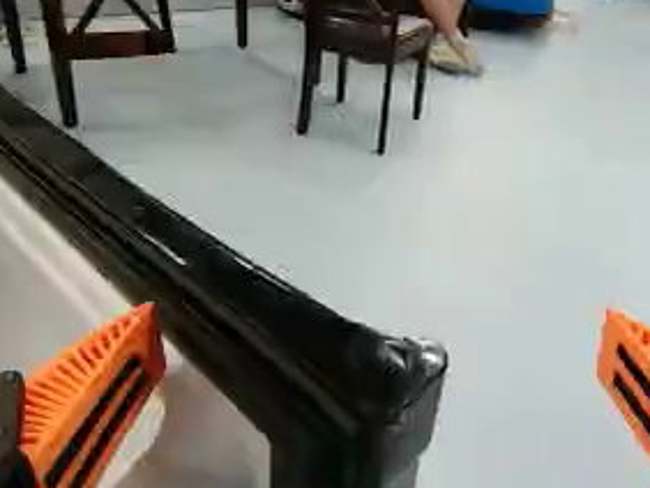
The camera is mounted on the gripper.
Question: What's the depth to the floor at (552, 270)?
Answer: 1.543 m

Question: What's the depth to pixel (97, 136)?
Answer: 2.118 m

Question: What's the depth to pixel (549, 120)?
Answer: 2.534 m

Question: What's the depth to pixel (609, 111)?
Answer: 2.695 m

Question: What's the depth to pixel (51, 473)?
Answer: 0.131 m

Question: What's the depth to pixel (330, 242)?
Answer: 1.610 m

